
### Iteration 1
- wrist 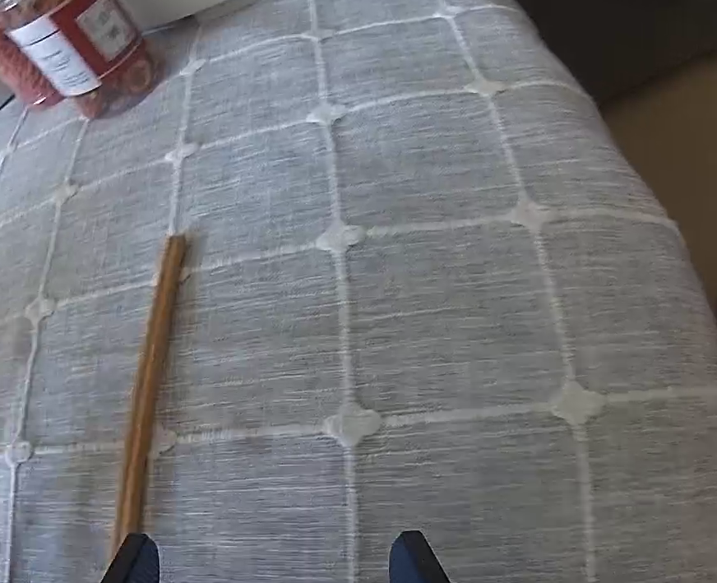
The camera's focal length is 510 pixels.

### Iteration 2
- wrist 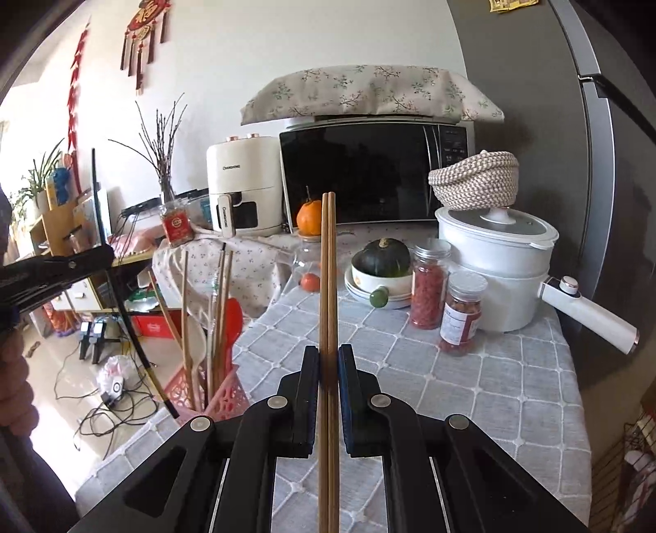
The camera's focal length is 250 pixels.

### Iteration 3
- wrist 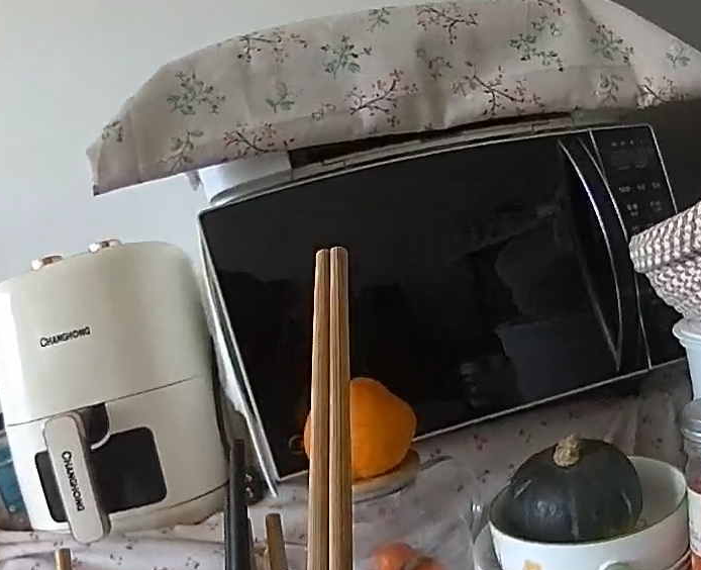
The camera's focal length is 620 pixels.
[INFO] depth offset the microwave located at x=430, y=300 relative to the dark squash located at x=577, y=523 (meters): 0.177
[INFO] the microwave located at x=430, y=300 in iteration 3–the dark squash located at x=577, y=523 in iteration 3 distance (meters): 0.236
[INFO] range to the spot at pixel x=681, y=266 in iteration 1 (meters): 0.162
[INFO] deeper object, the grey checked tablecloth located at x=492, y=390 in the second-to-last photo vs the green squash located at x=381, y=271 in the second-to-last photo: green squash
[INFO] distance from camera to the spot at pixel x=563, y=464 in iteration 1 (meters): 0.136
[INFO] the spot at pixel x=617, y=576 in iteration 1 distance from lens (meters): 0.116
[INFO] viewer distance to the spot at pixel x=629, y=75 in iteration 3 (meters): 0.545
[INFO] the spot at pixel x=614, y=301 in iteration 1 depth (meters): 0.157
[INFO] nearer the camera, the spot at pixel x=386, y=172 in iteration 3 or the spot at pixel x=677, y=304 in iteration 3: spot at pixel x=677, y=304 in iteration 3
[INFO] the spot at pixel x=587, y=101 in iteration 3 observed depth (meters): 0.539
